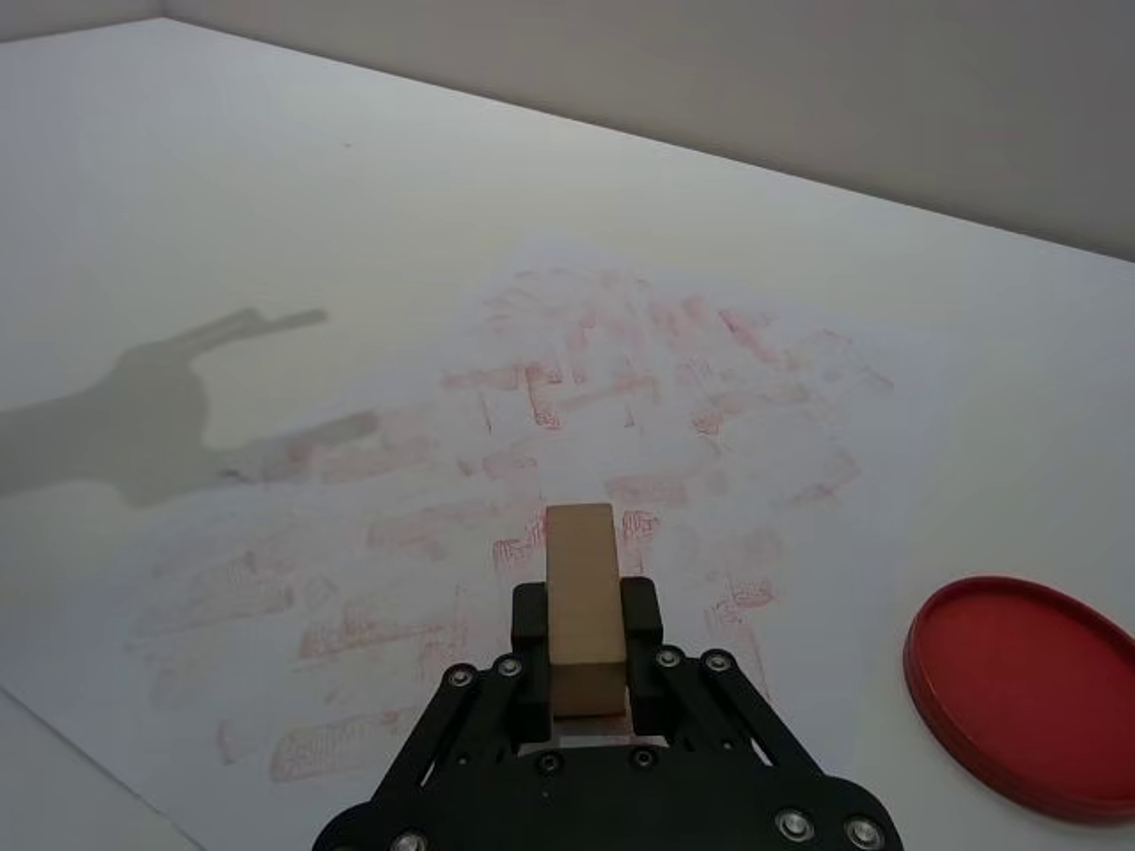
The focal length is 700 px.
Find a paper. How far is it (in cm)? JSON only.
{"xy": [254, 656], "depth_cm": 18.1}
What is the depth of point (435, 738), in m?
0.13
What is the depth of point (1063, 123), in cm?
38.5
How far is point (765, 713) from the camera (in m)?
0.13
